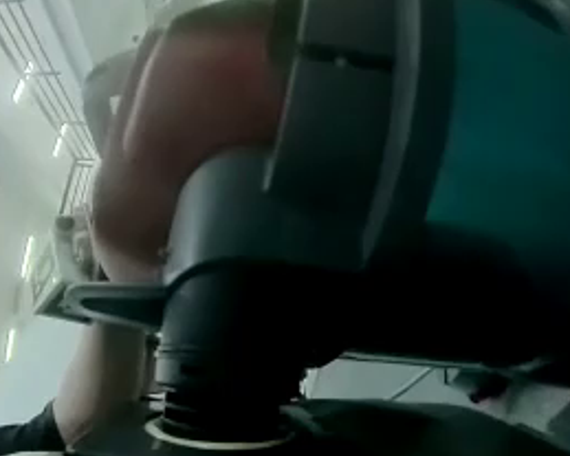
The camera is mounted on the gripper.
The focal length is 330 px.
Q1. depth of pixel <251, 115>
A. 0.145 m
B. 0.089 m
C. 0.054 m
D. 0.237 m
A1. A.

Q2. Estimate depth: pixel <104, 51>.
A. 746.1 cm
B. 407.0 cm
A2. B.

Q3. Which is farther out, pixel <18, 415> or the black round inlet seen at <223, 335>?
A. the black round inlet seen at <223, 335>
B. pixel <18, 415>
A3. B.

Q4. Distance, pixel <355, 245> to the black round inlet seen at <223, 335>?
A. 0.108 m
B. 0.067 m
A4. B.

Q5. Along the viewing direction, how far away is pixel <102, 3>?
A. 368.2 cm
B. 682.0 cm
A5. A.

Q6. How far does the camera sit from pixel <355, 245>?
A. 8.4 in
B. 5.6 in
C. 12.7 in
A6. B.

